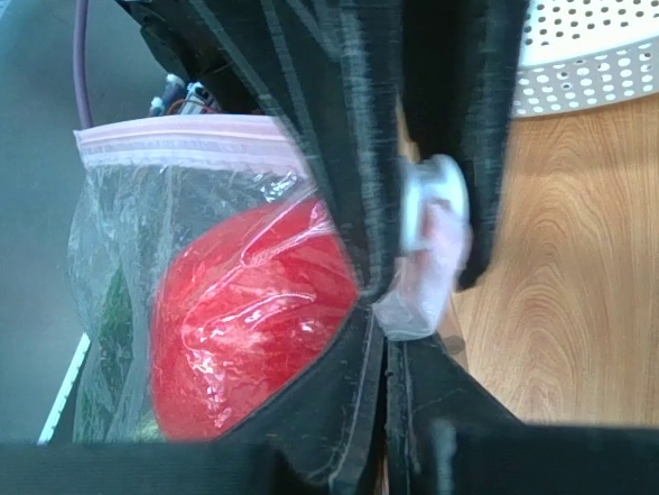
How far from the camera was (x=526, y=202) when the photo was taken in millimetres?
443

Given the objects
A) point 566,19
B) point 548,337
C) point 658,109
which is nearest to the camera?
point 548,337

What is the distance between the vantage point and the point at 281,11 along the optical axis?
0.125 meters

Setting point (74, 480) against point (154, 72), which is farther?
point (154, 72)

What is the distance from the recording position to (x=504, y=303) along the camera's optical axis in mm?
419

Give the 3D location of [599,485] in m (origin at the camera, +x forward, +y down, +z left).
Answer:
(0.032, 0.011, -0.012)

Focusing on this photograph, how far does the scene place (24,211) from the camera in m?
0.664

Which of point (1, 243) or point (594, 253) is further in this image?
point (1, 243)

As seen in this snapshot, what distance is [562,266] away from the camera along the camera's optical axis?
0.413 meters

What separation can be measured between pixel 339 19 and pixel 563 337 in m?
0.332

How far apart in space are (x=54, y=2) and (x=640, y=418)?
0.749m

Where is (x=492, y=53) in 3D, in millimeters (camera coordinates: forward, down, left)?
(103, -28, -24)

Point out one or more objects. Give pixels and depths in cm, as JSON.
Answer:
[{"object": "small white slider", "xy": [434, 194], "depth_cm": 11.1}]

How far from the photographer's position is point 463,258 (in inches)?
4.47

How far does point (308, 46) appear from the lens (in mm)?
115

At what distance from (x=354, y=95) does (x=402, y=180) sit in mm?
15

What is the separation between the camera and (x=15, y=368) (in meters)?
0.573

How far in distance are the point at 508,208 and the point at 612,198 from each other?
0.208 ft
